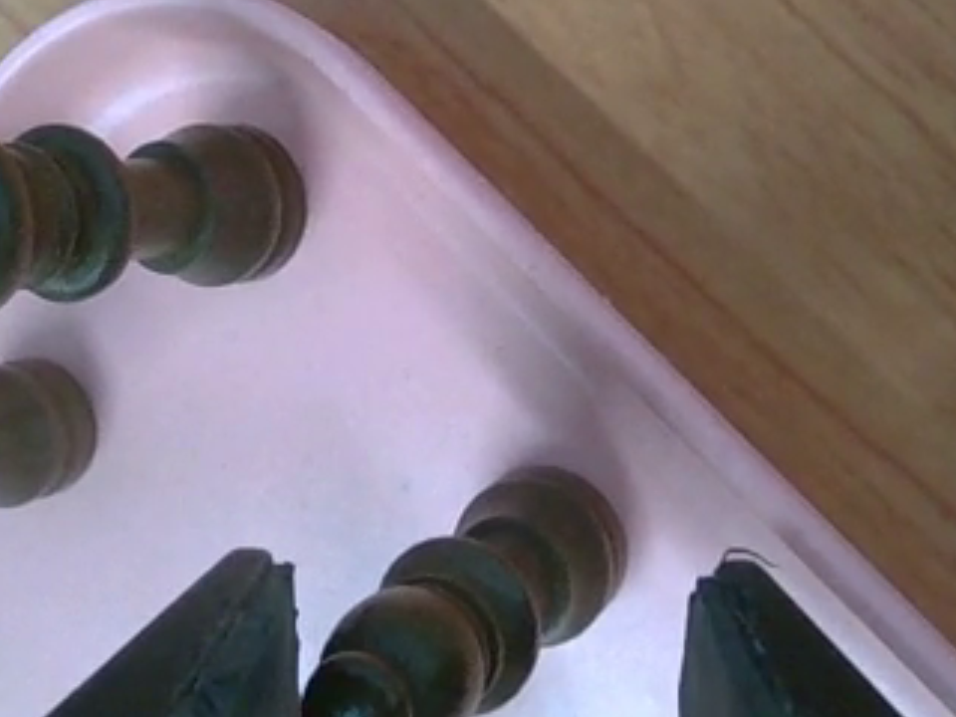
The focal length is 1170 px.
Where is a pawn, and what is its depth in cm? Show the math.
Pixel: (437, 649)
Edge pixels: (398, 559), (518, 688)
Size in pixels = sqrt((518 - 398)^2 + (688 - 559)^2) = 176 px
Actual size ≈ 1.4 cm
Depth = focal length * actual size / size in pixels = 1170 * 1.4 / 176 = 9.3 cm
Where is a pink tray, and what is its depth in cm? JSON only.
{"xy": [312, 416], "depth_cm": 13.1}
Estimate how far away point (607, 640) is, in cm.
11.8
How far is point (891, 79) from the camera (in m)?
0.11
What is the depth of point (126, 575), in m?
0.14
